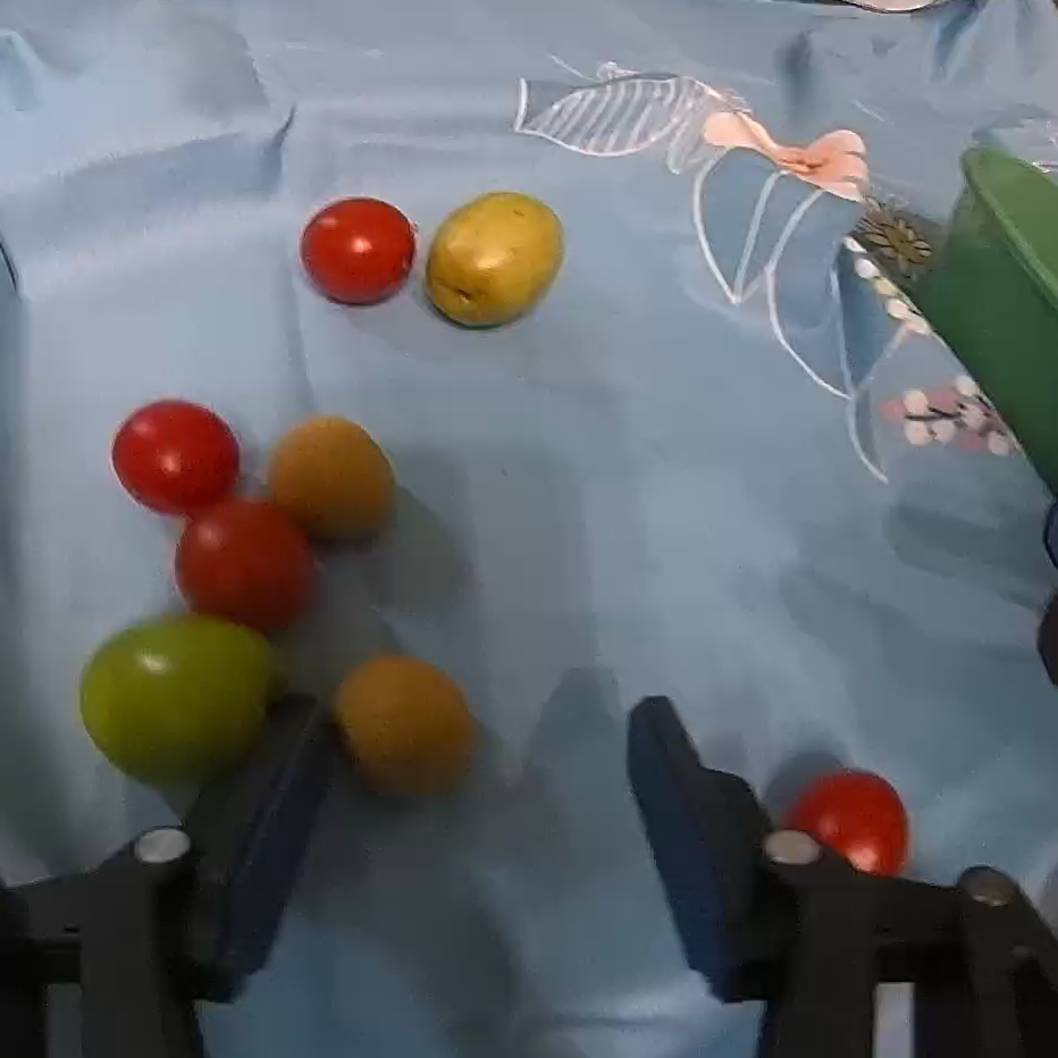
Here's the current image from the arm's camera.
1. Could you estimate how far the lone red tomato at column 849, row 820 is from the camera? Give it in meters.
0.117
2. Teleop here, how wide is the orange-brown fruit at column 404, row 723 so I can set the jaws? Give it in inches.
0.9
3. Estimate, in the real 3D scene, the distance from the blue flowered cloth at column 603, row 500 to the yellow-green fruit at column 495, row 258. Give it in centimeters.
6.9
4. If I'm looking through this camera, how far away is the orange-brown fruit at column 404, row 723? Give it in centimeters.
11.6
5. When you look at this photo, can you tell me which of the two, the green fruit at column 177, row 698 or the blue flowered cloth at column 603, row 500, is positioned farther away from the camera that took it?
blue flowered cloth
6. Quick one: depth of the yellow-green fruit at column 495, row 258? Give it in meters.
0.172
